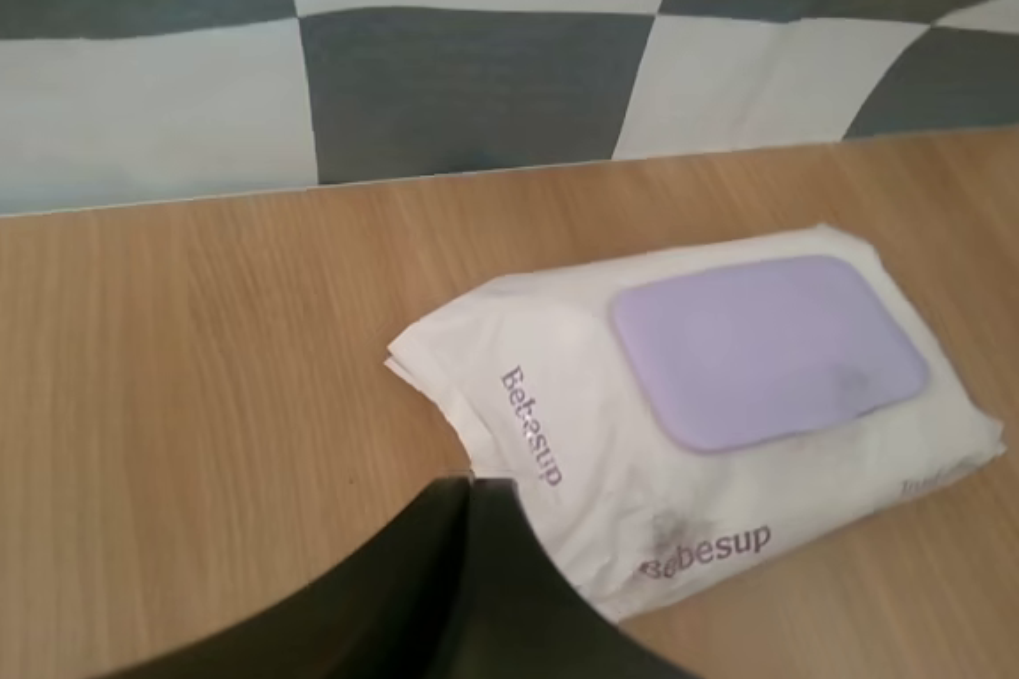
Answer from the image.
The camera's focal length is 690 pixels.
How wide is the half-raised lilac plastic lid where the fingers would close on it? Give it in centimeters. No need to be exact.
7
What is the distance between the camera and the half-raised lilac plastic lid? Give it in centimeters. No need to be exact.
25
